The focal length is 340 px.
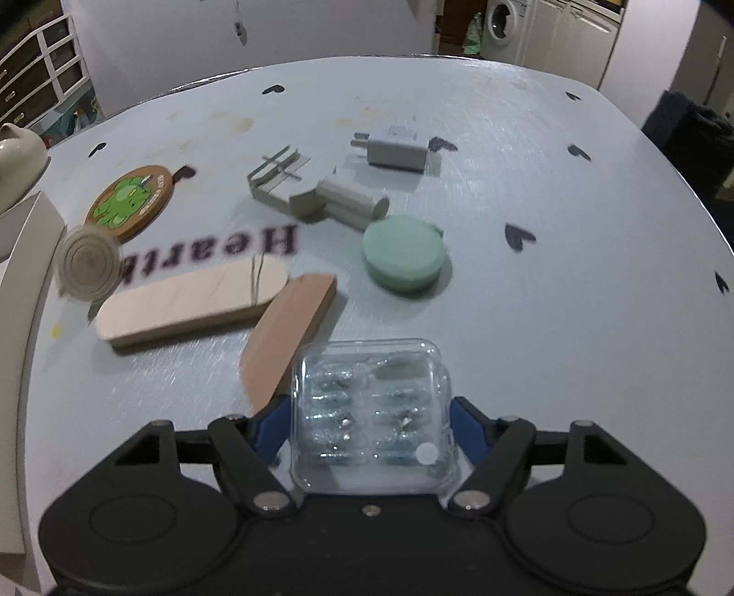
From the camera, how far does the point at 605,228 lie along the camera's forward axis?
22.7cm

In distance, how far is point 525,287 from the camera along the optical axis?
0.646 feet

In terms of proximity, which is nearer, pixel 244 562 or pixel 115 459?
pixel 244 562

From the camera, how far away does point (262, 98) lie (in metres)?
0.316

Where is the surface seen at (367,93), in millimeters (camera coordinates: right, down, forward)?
(-8, -248, 315)

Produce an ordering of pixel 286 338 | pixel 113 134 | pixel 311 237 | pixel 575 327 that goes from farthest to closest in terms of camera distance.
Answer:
pixel 113 134 > pixel 311 237 > pixel 575 327 > pixel 286 338

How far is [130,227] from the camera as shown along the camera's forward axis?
0.212m

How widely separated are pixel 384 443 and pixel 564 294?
15.2 cm

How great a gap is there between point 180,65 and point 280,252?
104.1 centimetres

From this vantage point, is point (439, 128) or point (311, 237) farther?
point (439, 128)

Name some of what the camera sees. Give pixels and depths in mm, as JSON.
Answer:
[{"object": "spiral disc", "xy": [87, 263], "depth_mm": 173}, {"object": "cylinder", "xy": [353, 204], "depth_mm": 199}, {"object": "round coaster", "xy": [133, 201], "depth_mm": 226}, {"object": "white charger", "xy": [399, 146], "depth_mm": 231}]

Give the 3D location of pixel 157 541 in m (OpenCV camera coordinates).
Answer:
(-0.036, 0.036, 0.038)

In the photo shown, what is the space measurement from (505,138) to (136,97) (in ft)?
3.815

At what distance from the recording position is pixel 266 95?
12.65 inches

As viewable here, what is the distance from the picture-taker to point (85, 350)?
17.1 centimetres

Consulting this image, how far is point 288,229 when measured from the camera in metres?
0.216

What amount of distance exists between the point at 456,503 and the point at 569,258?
0.211m

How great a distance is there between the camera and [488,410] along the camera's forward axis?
6.35 inches
